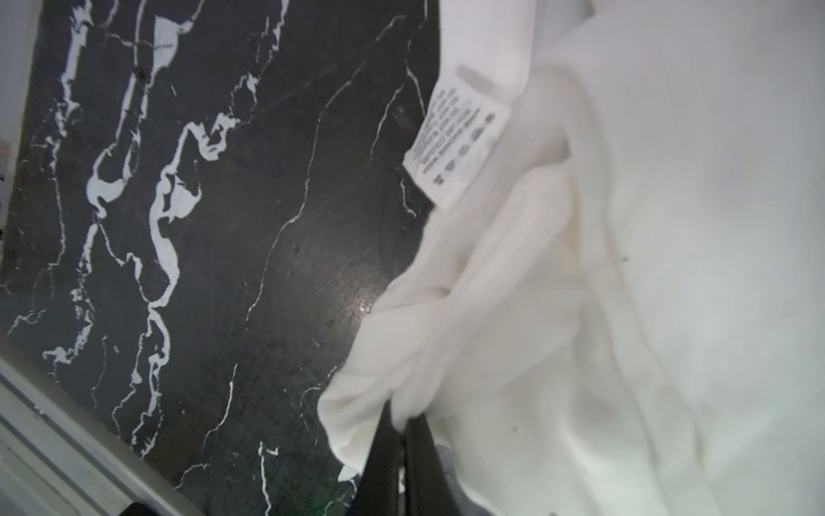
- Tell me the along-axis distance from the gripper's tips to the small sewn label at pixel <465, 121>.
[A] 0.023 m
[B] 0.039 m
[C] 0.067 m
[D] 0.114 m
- [B] 0.039 m
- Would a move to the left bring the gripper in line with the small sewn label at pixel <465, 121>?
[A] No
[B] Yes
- [A] No
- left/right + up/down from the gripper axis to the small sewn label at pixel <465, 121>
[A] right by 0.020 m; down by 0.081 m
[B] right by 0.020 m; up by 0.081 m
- [B] right by 0.020 m; up by 0.081 m
